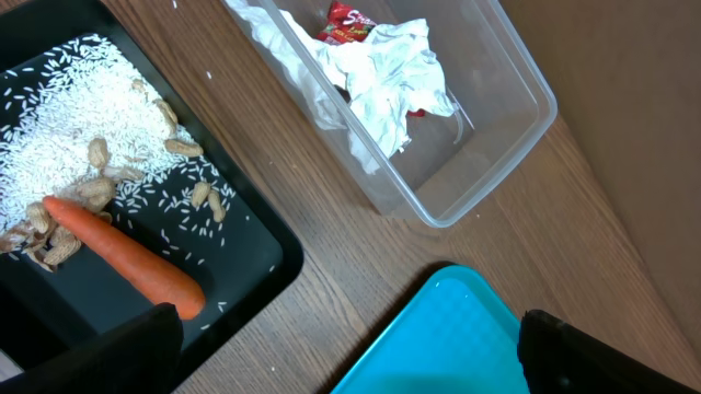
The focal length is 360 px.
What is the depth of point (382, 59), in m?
0.32
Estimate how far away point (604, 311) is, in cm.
47.3
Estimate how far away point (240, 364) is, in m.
0.31
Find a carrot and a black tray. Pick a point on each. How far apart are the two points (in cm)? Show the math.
Carrot: pixel (161, 282), depth ≈ 26.4 cm
Black tray: pixel (61, 306), depth ≈ 26.3 cm
Gap in the image plane ≈ 7.7 cm
Depth gap = 26.4 − 26.3 = 0.1 cm
Distance = √(gap in the image plane² + depth gap²) = √(7.7² + 0.1²) = 7.7 cm
